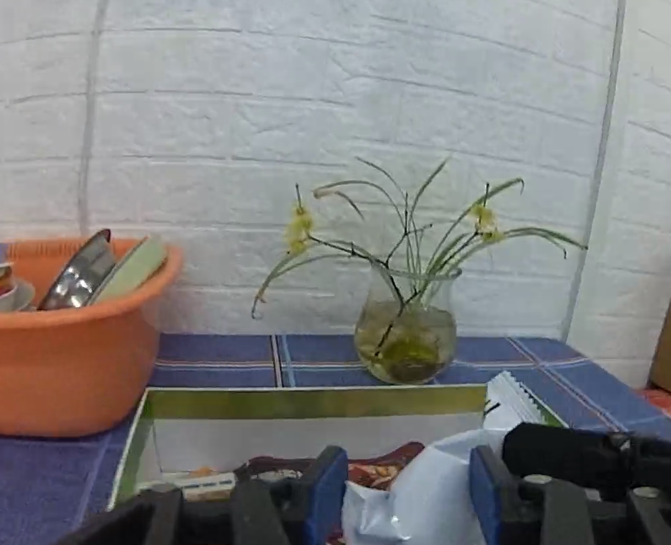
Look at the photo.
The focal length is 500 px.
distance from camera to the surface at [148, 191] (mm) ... 558
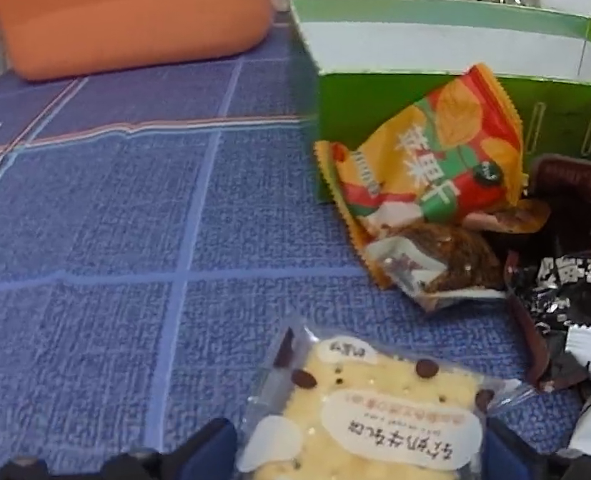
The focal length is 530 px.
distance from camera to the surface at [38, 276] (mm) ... 233
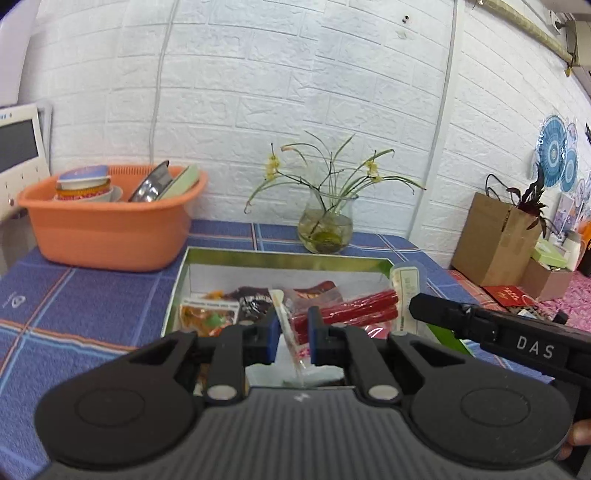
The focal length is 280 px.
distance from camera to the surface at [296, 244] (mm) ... 559
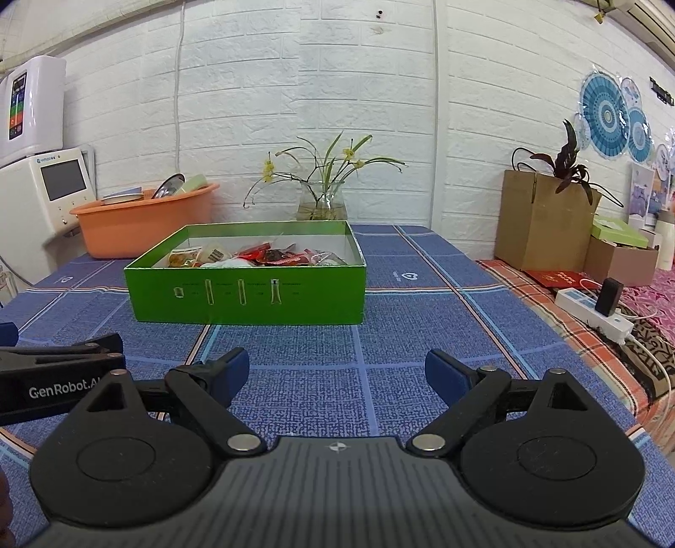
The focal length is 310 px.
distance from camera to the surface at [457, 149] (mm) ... 742
